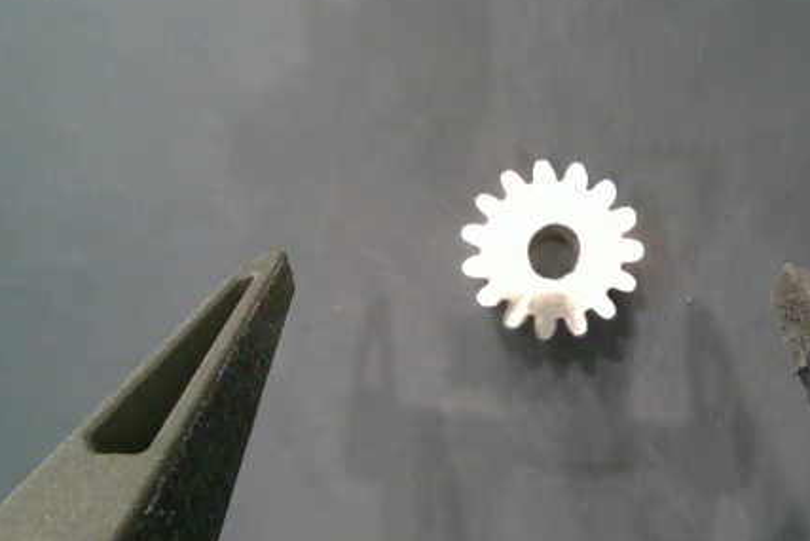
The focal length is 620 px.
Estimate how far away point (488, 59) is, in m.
0.197
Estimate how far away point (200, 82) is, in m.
0.201
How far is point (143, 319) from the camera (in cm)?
20.3
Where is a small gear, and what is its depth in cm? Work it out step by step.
Position in the image: (551, 209)
Endpoints: (506, 301), (609, 182)
Span in the image = √((609 − 506)² + (301 − 182)²) = 157 px
Actual span ≈ 4.4 cm
Depth = focal length × actual span / span in the image = 620 × 4.4 / 157 = 17.4 cm
